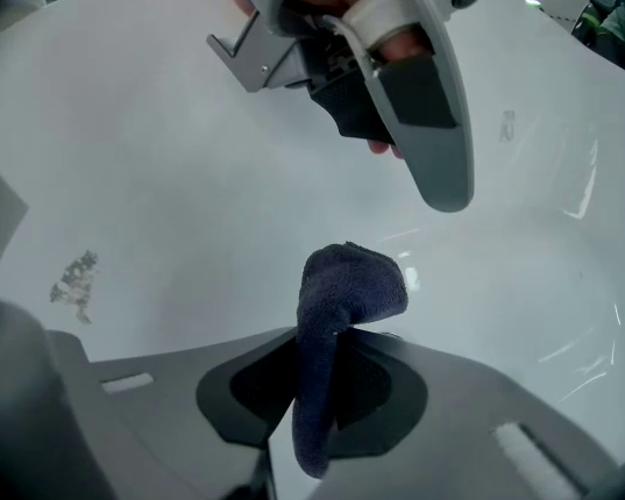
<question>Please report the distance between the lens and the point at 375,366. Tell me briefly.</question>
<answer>It's roughly 6.4 cm from the lens.</answer>
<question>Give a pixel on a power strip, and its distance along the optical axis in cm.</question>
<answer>I don't see the power strip anywhere in the frame.</answer>
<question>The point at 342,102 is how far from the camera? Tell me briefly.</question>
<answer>8.8 cm.</answer>
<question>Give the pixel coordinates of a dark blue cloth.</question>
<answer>346,284</answer>
